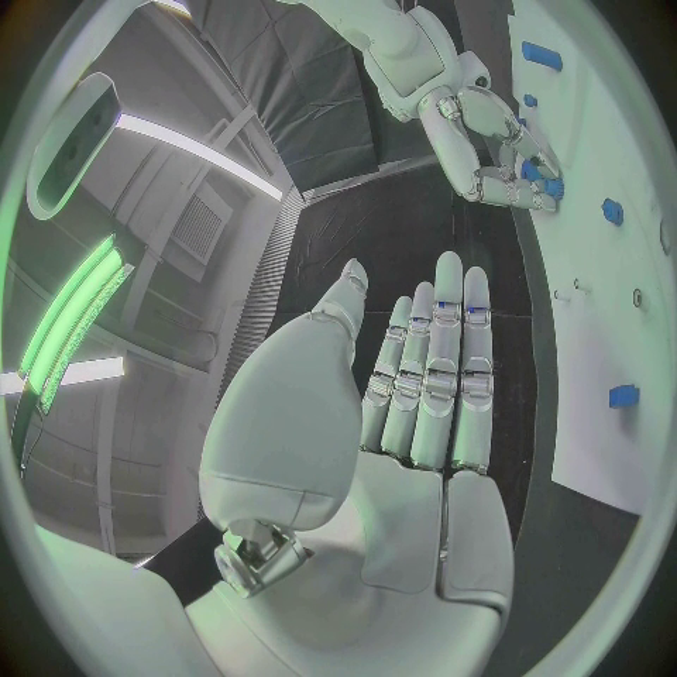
Q1. What's the range from the camera to the point at x=236, y=200?
A1. About 6.1 feet.

Q2. The point at x=388, y=153 or the point at x=302, y=219: which one is nearer the camera?
A2. The point at x=388, y=153 is in front.

Q3. So how far is the point at x=236, y=224 from the point at x=193, y=344?
A3. They're about 3.9 feet apart.

Q4. Can you estimate how far the point at x=285, y=305 is from the point at x=302, y=219?
A4. Looks like 1.9 feet.

Q5. What's the z-distance of the point at x=415, y=275 from the camera?
A5. 2.5 feet from the camera.

Q6. Which one is closer up, the point at x=193, y=344 or the point at x=285, y=305?
A6. Closer: the point at x=285, y=305

Q7. distance camera the point at x=236, y=224
A7. Estimated at 6.1 feet.

